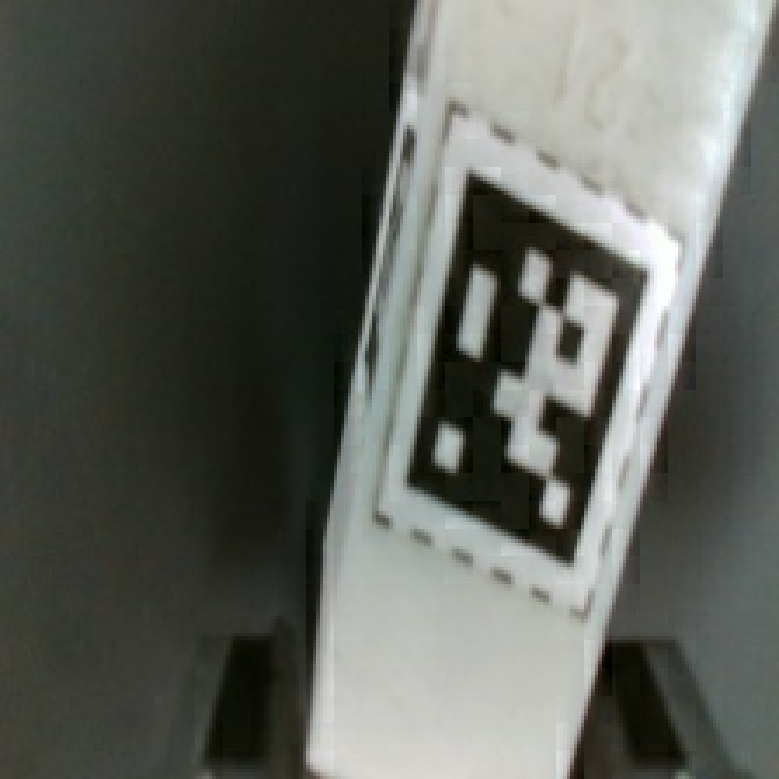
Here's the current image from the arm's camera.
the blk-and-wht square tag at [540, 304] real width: 2.8cm
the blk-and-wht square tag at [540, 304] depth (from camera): 6.3cm
